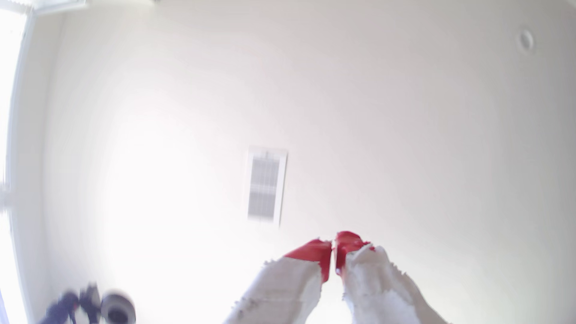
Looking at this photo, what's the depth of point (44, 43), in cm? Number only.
76.9
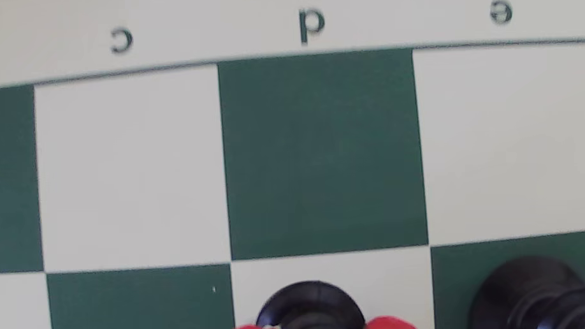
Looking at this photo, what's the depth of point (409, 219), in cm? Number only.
14.7
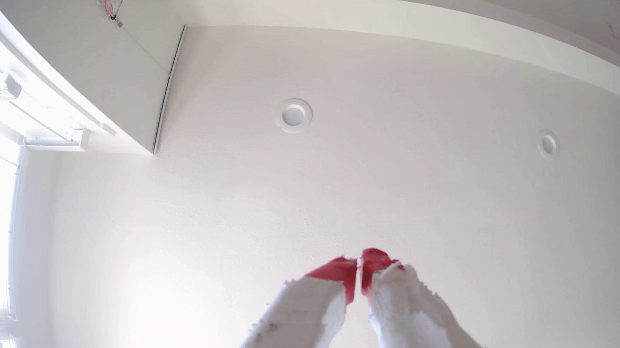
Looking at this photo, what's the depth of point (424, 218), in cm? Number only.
84.2
